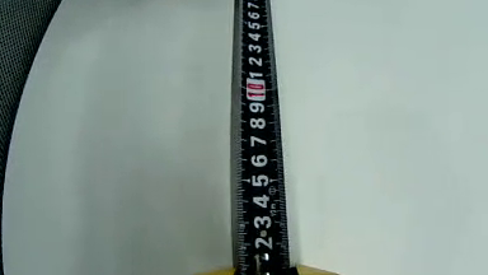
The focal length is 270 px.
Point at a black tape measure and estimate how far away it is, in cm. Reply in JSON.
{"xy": [262, 236], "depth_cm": 11.9}
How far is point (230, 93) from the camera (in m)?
0.160
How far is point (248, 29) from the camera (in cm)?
15.6
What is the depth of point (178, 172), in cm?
14.5
